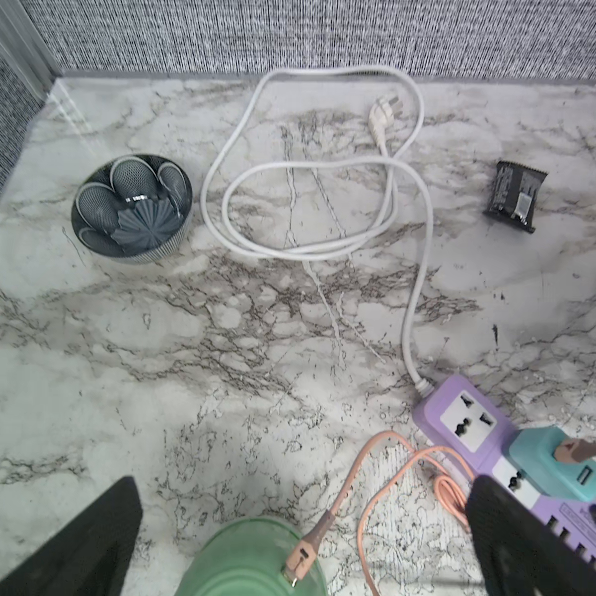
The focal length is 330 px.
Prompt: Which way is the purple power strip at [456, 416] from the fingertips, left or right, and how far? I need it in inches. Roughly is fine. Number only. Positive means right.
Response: 5

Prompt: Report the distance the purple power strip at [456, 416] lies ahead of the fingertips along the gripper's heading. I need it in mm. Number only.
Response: 138

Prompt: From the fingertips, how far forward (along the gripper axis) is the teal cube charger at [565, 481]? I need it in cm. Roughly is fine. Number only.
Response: 8

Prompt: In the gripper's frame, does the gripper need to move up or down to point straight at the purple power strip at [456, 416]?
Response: down

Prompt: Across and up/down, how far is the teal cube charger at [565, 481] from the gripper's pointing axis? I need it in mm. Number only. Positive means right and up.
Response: [168, -99]

